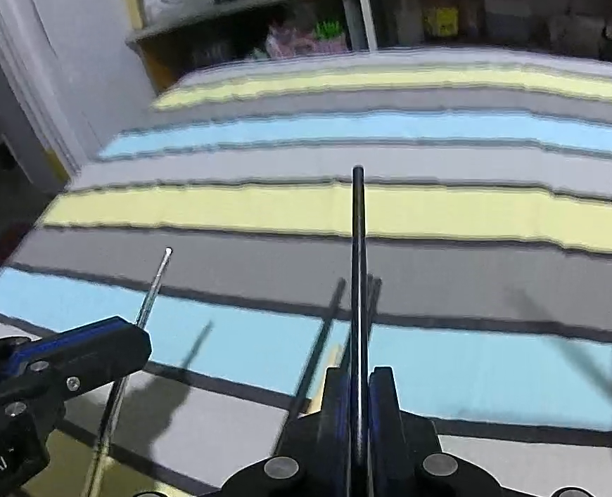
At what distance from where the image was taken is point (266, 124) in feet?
1.249

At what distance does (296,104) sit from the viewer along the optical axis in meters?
0.397

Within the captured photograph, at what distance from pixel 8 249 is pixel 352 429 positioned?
2.246m

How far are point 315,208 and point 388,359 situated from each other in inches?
4.74

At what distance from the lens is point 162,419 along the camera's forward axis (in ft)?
0.639

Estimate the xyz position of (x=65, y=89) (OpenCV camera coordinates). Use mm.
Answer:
(-700, -458, 1046)

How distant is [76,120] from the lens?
111.2 cm

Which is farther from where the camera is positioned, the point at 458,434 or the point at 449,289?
the point at 449,289

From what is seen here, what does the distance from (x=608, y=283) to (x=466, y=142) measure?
0.150 m

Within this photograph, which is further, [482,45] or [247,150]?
[482,45]

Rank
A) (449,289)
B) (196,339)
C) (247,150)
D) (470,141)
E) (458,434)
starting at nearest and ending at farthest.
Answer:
(458,434) → (449,289) → (196,339) → (470,141) → (247,150)

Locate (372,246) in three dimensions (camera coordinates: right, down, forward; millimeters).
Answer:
(37, -1, 240)

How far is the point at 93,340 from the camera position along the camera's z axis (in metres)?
0.137

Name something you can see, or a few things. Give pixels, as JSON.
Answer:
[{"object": "black chopstick", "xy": [359, 252]}]

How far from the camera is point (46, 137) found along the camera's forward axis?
3.804ft

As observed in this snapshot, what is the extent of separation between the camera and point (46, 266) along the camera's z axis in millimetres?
318

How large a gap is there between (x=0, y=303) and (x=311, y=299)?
0.918 feet

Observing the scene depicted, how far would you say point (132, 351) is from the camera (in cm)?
14.9
